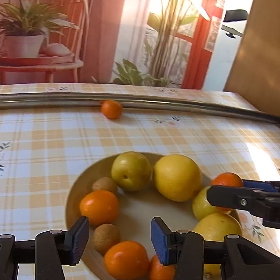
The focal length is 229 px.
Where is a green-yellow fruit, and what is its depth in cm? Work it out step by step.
Location: (130, 171)
Opposite edges: (111, 166), (151, 176)
Apparent size = sqrt((151 - 111)^2 + (176 - 166)^2) = 41 px
True size: about 4.6 cm
Distance = focal length * true size / apparent size = 229 * 4.6 / 41 = 25.7 cm
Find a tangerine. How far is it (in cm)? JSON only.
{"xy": [126, 260], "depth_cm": 17.0}
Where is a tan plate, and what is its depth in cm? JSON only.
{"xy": [70, 205], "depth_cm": 21.5}
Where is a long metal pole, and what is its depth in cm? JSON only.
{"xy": [62, 104], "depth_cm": 39.8}
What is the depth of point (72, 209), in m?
0.214
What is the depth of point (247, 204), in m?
0.154
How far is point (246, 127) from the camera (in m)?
0.485
